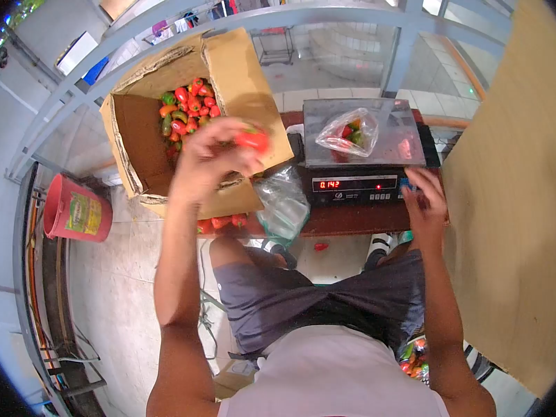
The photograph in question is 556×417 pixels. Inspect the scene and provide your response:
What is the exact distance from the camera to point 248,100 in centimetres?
35.0

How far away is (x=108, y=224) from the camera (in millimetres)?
1377

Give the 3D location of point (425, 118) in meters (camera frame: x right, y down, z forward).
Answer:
(0.882, -0.531, 0.972)

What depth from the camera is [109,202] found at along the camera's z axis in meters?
1.409

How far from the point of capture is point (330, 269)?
3.212 feet

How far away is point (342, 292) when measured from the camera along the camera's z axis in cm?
46.8

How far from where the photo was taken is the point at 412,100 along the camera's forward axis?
1023 millimetres

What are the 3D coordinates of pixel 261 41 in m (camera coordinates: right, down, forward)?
(-0.347, -3.147, 3.120)

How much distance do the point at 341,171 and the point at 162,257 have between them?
463 mm

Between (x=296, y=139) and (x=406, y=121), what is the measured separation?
35.5cm

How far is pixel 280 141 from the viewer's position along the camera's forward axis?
1.301 ft

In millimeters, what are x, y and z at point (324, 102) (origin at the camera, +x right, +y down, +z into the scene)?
(138, -316, 572)

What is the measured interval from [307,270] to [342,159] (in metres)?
0.628

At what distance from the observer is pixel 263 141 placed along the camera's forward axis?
26.7 cm

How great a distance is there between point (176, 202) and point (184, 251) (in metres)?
0.077

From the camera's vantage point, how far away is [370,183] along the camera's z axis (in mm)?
545

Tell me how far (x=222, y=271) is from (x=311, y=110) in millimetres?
518
